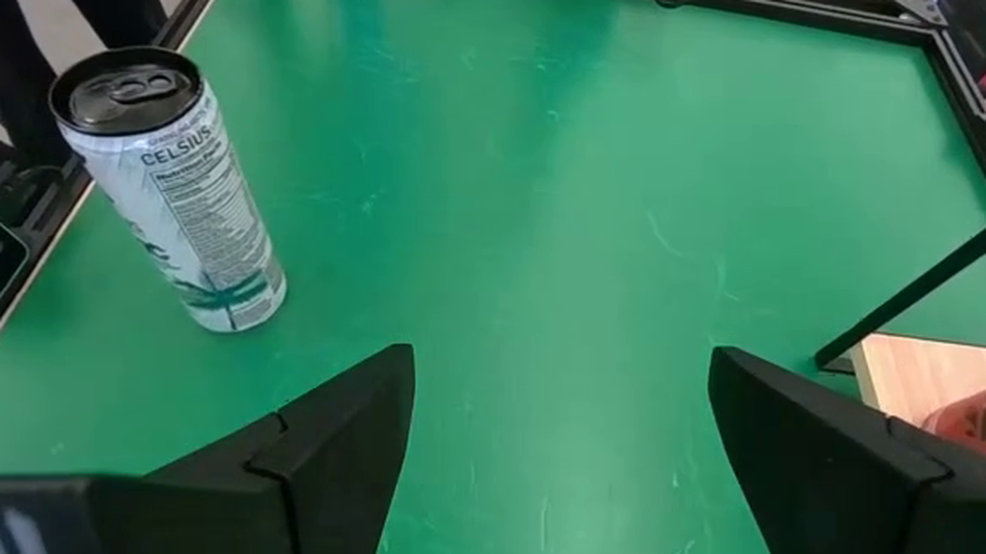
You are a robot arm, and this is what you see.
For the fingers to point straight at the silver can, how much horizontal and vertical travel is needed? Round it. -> left: 6 inches, up: 0 inches
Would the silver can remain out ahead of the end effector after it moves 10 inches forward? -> no
